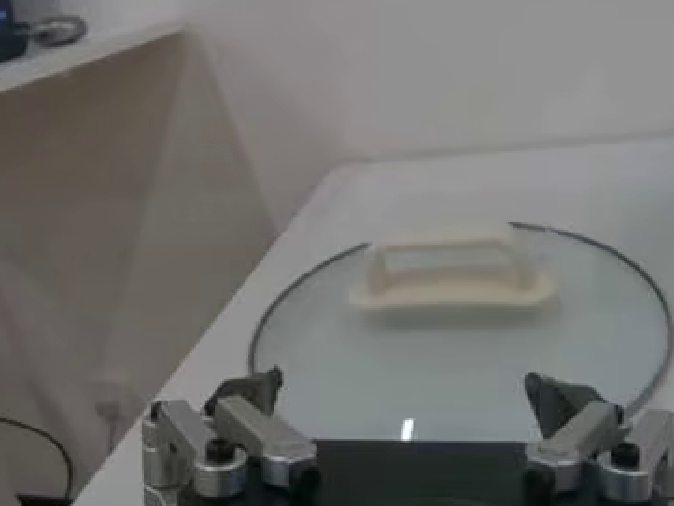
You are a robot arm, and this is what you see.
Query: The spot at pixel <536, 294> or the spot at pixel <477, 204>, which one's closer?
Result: spot at pixel <536, 294>
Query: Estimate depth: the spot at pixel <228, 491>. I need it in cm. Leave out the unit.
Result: 15.0
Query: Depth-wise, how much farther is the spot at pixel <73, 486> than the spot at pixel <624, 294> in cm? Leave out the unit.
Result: 81.7
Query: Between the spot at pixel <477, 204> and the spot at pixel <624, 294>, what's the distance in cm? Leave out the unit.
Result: 20.3
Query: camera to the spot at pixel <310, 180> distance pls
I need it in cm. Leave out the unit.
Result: 78.7
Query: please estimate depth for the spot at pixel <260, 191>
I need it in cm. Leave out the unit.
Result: 81.5
